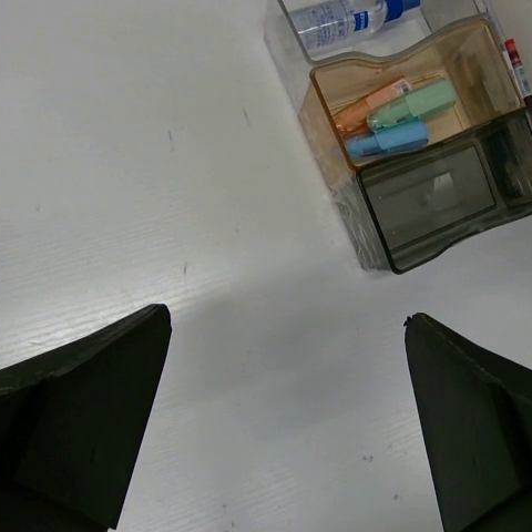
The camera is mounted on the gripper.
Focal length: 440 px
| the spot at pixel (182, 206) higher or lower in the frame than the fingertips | higher |
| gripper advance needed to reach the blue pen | 9 inches |
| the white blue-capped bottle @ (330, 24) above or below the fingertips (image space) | above |
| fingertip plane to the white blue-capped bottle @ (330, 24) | 12 inches |
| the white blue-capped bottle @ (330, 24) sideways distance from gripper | 1 inch to the right |
